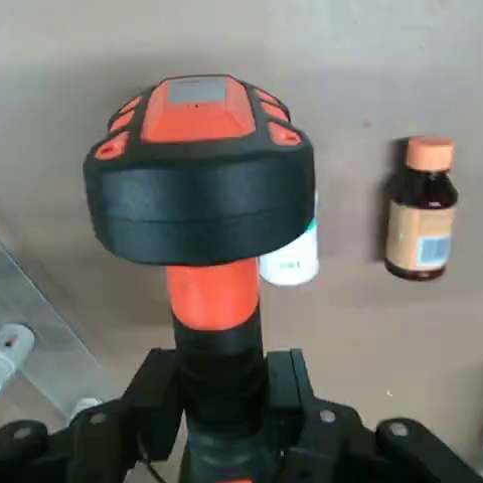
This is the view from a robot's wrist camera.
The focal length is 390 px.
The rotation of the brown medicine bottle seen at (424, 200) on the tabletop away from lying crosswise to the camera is 87 deg.
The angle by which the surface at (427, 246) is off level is 6 deg.
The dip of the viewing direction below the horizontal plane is 63 deg.
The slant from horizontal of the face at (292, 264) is 4 deg.
